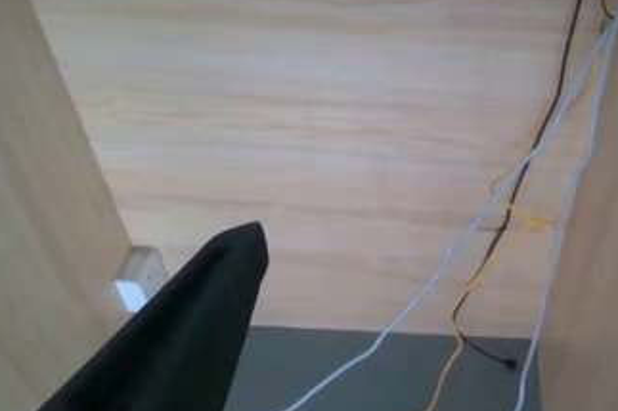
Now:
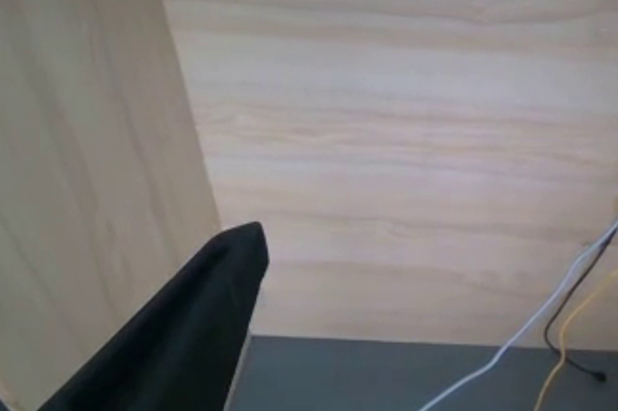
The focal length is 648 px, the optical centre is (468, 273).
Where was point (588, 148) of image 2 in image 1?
[467, 131]
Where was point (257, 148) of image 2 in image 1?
[139, 130]
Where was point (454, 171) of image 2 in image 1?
[337, 154]
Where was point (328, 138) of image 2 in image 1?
[207, 121]
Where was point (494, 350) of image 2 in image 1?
[405, 337]
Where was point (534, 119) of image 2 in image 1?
[409, 102]
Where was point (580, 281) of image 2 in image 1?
[481, 268]
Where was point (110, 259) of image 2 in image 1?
out of view
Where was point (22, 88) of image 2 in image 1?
out of view
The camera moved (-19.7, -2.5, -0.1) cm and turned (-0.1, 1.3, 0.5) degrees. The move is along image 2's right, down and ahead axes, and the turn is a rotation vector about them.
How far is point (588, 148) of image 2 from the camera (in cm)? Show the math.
In image 1: (467, 131)
Lens distortion: small
Corrected for the turn = (467, 131) rotated by (0.1, -1.3, -0.5) degrees = (451, 130)
Parallax in x = 451 - 588 = -137 px
Pixels from centre = 451 - 468 = -17 px
Depth = (focal length * move right - pixels from centre * move ahead) / parallax = (648 * (-19.7) - (-17) * (-0.1)) / (-137) = (-12765.6 - 1.7) / (-137) = -12767.3 / (-137) = 93.2 cm
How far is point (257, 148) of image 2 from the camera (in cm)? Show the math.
In image 1: (139, 130)
Lens distortion: small
Corrected for the turn = (139, 130) rotated by (0.1, -1.3, -0.5) degrees = (119, 130)
Parallax in x = 119 - 257 = -138 px
Pixels from centre = 119 - 468 = -349 px
Depth = (focal length * move right - pixels from centre * move ahead) / parallax = (648 * (-19.7) - (-349) * (-0.1)) / (-138) = (-12765.6 - 34.9) / (-138) = -12800.5 / (-138) = 92.8 cm
